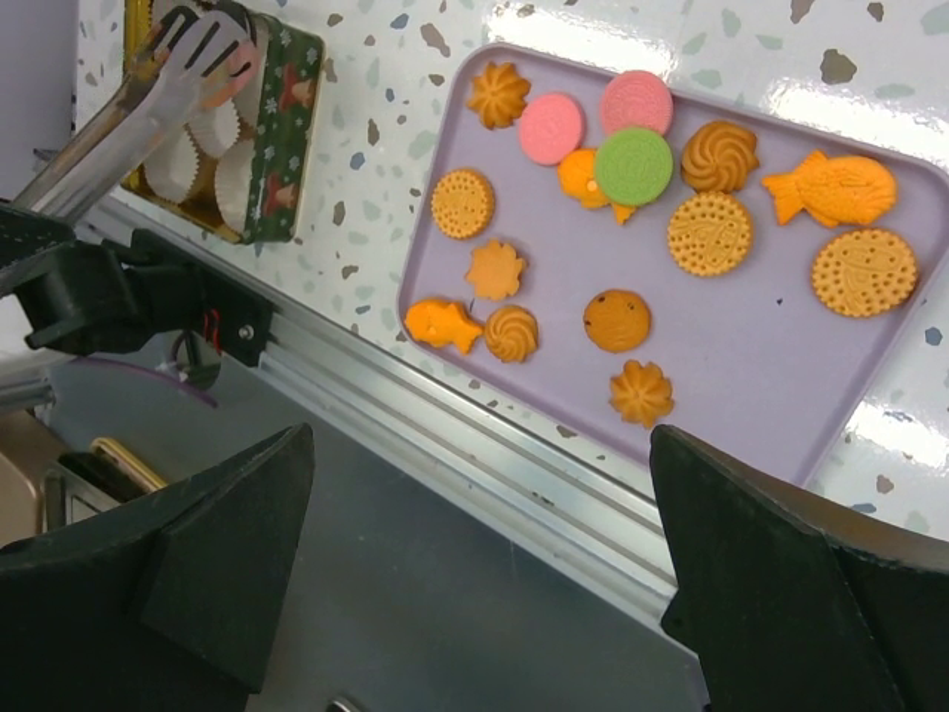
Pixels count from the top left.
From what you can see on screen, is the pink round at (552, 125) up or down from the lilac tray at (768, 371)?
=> Up
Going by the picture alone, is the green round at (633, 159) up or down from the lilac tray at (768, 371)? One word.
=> Up
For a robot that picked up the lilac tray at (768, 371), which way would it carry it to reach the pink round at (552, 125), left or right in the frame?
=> Left
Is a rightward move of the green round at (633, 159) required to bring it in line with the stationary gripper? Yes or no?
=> No
